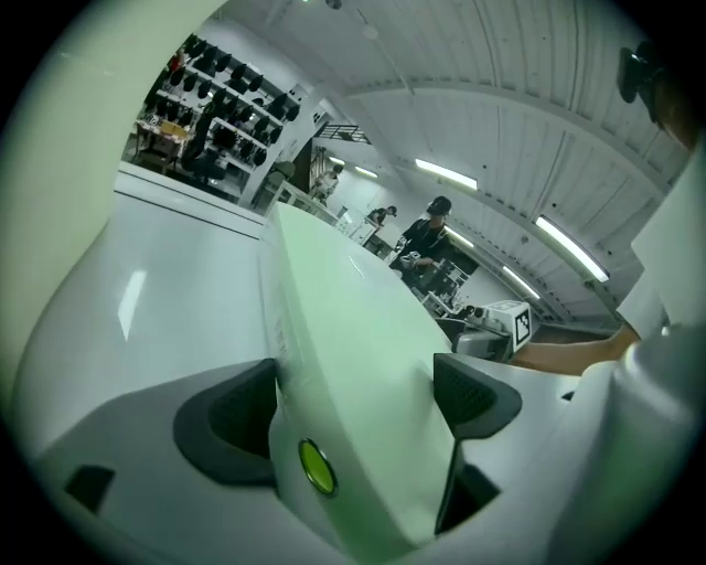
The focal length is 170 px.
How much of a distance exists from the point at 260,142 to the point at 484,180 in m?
3.636

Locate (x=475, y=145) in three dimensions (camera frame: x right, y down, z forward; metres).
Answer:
(1.713, -1.895, 1.679)

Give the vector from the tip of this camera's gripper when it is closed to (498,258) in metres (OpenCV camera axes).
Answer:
(4.007, -0.595, 3.741)

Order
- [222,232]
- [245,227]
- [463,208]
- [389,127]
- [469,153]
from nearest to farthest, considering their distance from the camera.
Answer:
[222,232], [245,227], [469,153], [389,127], [463,208]

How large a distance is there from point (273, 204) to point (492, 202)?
3722mm

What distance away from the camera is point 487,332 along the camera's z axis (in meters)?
0.199

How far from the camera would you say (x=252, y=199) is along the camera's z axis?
101.71 inches

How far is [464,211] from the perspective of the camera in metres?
3.656

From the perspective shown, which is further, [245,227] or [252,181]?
[252,181]

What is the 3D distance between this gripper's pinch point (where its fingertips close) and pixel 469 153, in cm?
323.7

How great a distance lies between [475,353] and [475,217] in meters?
4.644

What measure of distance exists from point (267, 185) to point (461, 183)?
3.709 meters

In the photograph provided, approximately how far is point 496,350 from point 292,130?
352.5 cm

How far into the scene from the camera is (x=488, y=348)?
18.6 centimetres

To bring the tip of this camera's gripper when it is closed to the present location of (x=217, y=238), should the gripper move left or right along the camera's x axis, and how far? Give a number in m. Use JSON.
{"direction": "left", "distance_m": 0.196}

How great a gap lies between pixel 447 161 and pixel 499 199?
3.860ft

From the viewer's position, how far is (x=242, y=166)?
1890mm

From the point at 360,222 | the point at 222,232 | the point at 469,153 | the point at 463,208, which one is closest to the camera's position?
the point at 222,232

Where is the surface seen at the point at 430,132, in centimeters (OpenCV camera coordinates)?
(125.2, -242.1, 211.5)

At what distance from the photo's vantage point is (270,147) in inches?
84.04

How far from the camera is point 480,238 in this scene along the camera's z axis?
4.161m

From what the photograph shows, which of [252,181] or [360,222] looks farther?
[252,181]

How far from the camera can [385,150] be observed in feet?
11.406

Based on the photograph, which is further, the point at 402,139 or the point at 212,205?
the point at 402,139

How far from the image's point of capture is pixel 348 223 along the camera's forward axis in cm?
41.9

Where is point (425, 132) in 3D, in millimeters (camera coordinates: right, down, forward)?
(1200, -2504, 2209)
